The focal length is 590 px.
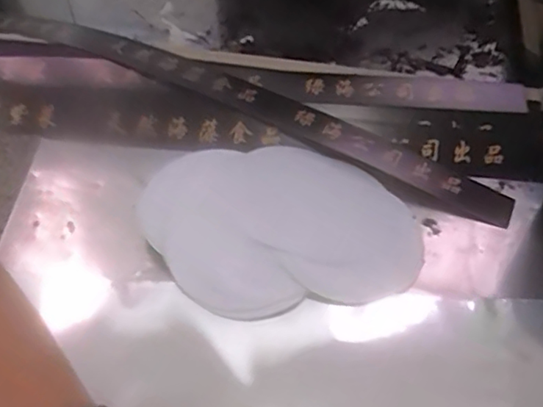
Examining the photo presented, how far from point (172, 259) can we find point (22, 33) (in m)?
0.338

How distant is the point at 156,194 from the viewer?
0.515 metres

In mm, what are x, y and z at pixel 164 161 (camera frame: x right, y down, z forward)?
(-98, -38, 543)

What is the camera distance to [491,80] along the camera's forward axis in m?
0.618

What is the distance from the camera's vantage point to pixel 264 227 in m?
0.483

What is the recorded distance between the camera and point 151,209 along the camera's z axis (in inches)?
19.89

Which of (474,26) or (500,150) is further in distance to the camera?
(474,26)

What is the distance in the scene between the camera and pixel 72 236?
19.89 inches

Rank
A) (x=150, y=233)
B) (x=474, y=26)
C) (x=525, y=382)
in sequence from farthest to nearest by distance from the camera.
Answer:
(x=474, y=26), (x=150, y=233), (x=525, y=382)

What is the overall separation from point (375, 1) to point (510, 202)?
330 millimetres

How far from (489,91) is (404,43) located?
0.412ft

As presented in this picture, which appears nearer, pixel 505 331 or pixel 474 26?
pixel 505 331

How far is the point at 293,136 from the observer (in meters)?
0.554

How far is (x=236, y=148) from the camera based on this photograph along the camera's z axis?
0.553m

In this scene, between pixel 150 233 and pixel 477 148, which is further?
pixel 477 148

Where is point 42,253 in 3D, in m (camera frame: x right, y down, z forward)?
(-0.190, 0.041, 0.494)

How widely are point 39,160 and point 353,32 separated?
37.5 cm

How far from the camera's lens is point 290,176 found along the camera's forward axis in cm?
52.0

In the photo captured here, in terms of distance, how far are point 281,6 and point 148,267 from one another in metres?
0.390

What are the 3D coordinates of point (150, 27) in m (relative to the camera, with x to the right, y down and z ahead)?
(-0.140, -0.205, 0.687)

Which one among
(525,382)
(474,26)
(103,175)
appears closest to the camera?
(525,382)

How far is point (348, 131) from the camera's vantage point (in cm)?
54.8

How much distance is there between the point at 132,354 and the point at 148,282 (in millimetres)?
57
